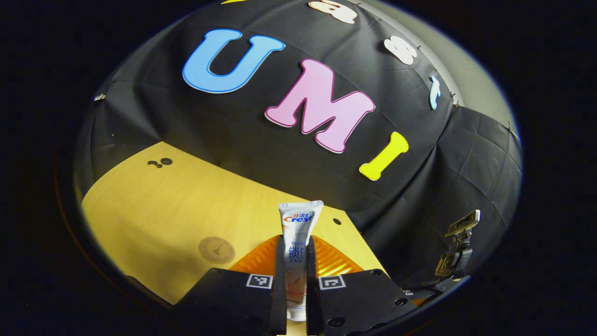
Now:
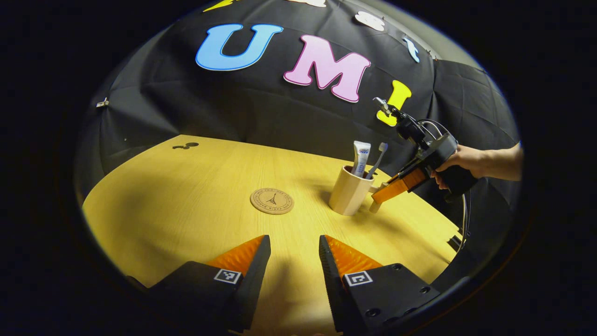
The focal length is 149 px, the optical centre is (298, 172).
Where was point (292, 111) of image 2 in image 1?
[267, 150]
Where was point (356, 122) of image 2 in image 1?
[334, 172]
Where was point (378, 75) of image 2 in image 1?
[378, 123]
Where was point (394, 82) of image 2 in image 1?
[394, 134]
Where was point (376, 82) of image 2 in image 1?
[372, 132]
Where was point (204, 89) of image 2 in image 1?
[187, 107]
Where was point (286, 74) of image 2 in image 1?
[268, 110]
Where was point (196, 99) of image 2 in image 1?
[179, 115]
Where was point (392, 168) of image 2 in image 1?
[361, 217]
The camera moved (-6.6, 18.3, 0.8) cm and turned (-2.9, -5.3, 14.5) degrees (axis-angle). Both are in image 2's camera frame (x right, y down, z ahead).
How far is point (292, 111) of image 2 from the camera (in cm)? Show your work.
Match in image 1: (267, 150)
Lens distortion: too large to triangulate
Depth ≈ 56.8 cm
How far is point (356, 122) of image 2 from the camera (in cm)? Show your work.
Match in image 1: (334, 172)
Lens distortion: too large to triangulate
Depth ≈ 63.8 cm
